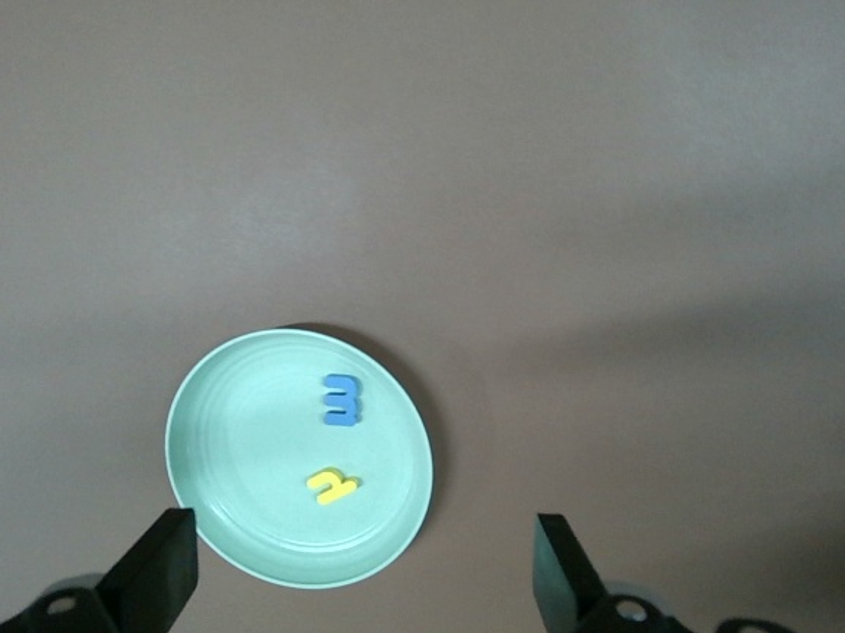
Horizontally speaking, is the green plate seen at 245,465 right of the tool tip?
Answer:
nope
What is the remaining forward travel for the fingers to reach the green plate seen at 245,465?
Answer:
About 10.8 in, forward only.
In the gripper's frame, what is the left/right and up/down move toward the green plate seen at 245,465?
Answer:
The gripper should go 4.4 in left and 2.8 in down.
